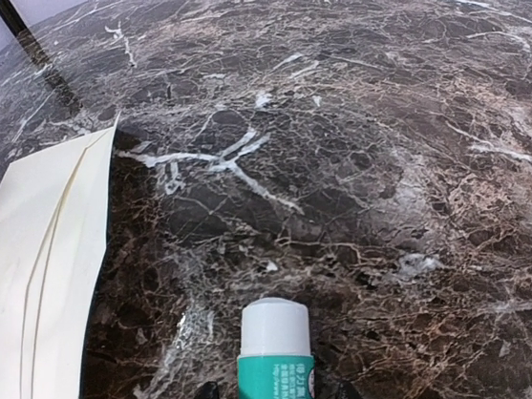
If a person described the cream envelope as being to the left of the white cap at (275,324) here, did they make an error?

no

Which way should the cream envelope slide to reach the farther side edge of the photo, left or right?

right

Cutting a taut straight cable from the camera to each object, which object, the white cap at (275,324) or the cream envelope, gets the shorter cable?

the white cap

